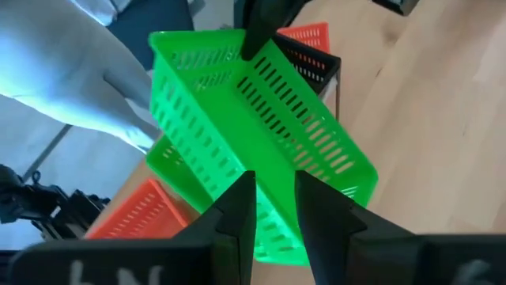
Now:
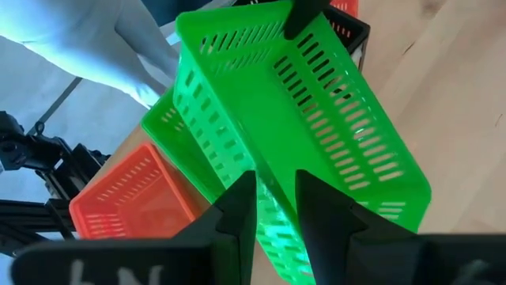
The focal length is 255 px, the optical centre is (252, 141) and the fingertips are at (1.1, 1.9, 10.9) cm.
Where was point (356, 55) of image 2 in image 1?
[332, 83]
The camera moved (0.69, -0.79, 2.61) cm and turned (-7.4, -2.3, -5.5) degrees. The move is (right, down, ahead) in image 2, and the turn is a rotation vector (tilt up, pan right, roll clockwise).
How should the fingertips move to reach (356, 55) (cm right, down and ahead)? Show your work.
Match in image 1: (332, 83)
Lens distortion: small
Corrected for the turn = (332, 83) rotated by (7.4, 2.3, 5.5) degrees = (354, 55)
Shift in x = 354 - 356 = -2 px, too small to triangulate
Estimated depth ≈ 29.2 cm
Right of the camera ≈ 12.1 cm
Down from the camera ≈ -10.0 cm
From the fingertips = (right, down, depth) - fingertips = (12.1, -10.0, 29.2) - (1.1, 1.9, 10.9) = (11.0, -11.9, 18.3) cm
Between the fingers? no
